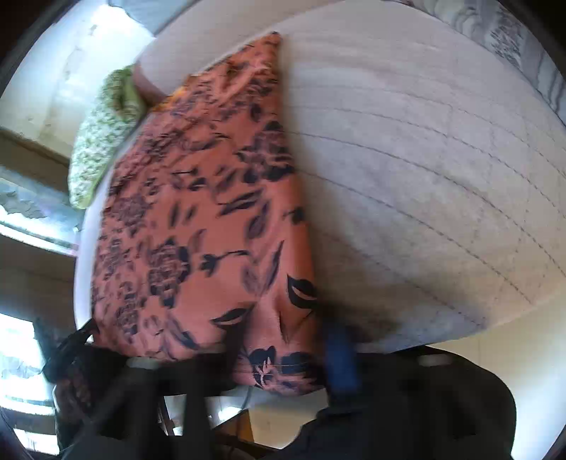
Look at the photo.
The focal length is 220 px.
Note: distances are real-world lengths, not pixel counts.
The distance of the point at <137, 128> from the point at <127, 117> is about 7.8 centimetres.
Along the camera's viewing axis, the point at <161, 88> is 46.0 centimetres out.
The camera's distance to the point at <137, 128> is greater than its distance to the point at <127, 117> by 7.7 centimetres.
